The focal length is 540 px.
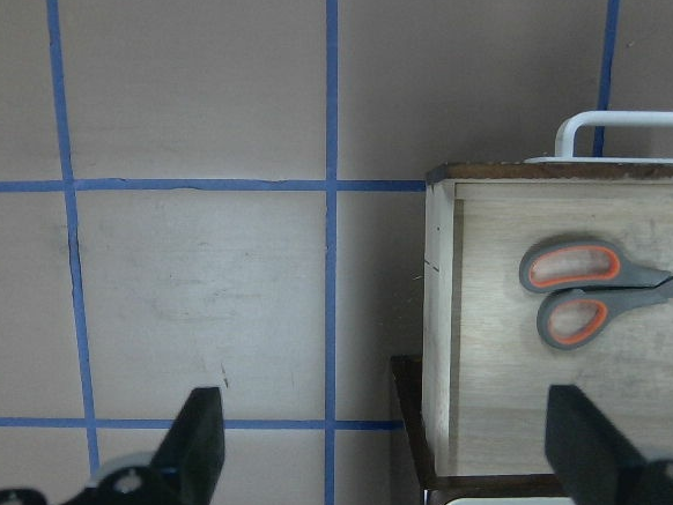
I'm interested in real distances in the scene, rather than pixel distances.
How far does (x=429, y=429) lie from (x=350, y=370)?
15.9 centimetres

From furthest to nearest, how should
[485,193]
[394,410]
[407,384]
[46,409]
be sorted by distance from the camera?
1. [46,409]
2. [394,410]
3. [407,384]
4. [485,193]

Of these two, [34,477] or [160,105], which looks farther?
[34,477]

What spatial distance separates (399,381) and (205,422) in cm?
35.2

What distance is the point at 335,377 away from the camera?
1.703 ft

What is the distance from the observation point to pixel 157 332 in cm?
51.5

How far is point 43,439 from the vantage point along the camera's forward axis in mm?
536

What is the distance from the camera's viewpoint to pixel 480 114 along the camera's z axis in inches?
18.70

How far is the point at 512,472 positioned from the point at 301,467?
0.740 ft

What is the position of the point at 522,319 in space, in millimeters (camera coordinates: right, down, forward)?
(132, 48, 382)

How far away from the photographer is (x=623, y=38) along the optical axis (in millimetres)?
462

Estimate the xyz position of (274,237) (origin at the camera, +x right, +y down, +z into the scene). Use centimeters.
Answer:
(-5.7, -1.4, 49.7)

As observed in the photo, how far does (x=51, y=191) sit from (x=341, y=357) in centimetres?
30.6

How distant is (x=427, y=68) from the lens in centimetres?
46.9

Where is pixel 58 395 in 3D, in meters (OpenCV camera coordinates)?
(-0.270, 0.140, 0.528)

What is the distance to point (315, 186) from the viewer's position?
488 millimetres

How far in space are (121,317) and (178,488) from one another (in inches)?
17.25

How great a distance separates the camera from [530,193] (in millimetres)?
371

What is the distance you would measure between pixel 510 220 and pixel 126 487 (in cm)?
33.1

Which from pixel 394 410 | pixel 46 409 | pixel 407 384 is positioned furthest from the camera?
pixel 46 409

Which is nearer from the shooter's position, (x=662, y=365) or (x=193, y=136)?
(x=662, y=365)

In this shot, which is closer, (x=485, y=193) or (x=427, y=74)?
(x=485, y=193)

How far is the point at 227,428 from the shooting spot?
1.741 ft
